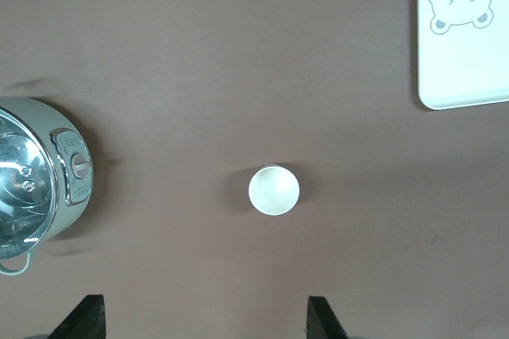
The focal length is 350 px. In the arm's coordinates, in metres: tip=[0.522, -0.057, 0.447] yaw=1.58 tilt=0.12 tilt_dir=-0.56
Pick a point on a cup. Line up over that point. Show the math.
Cup: at (273, 187)
Where the gripper would land: (237, 172)
Error right in the picture ~ 0.057 m
Error up in the picture ~ -0.016 m
Picture right, in the arm's axes = (cos(yaw), sin(yaw)) = (cos(1.58), sin(1.58)) = (-0.009, 1.000)
Picture up, in the arm's axes = (-sin(yaw), cos(yaw)) = (-1.000, -0.009)
Move = error right * picture right + error up * picture up = 0.057 * (-0.009, 1.000) + (-0.016) * (-1.000, -0.009) = (0.015, 0.057) m
New position = tip + move = (0.522, -0.057) + (0.015, 0.057) = (0.537, 0.000) m
Distance to move = sqrt(0.015**2 + 0.057**2) = 0.059 m
Lined up before moving (within 0.02 m)? 0.059 >= 0.02, so no
